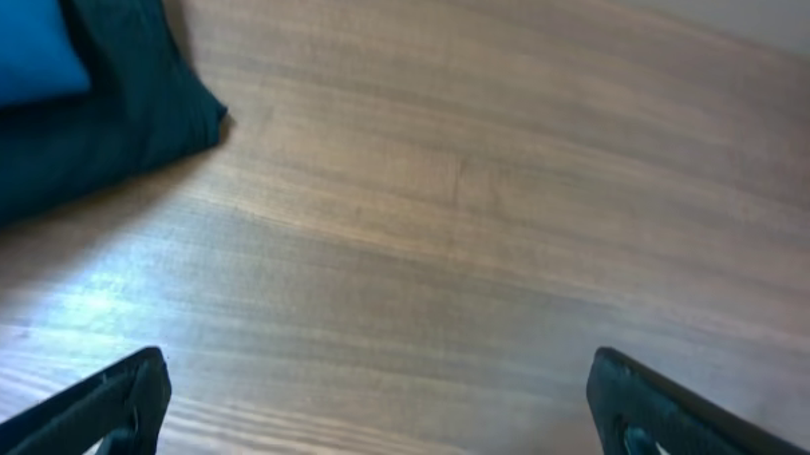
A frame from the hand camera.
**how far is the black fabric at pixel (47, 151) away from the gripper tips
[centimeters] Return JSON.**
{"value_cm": 24.9}

